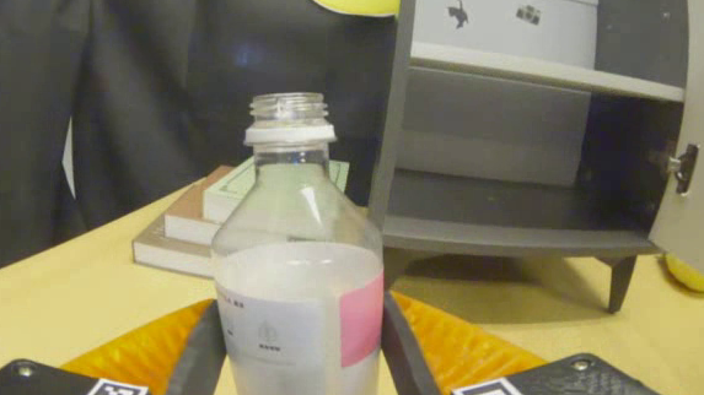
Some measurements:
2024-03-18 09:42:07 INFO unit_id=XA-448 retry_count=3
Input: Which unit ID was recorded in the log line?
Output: XA-448
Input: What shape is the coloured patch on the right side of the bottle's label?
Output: Roughly rectangular
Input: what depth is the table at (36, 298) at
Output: 35.5 centimetres
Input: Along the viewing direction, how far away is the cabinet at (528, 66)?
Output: 36.2 centimetres
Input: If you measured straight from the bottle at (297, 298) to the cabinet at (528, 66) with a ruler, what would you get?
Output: 36.6 centimetres
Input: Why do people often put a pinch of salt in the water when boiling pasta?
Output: Salt seasons the pasta as it cooks, giving it more flavour.
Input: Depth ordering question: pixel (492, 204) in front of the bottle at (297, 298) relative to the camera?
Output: no
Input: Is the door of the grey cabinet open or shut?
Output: Open
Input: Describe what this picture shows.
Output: A gripper with orange fingers holds a clear plastic bottle of cloudy liquid above a yellowish table, with a stack of books and a small grey cabinet behind it.
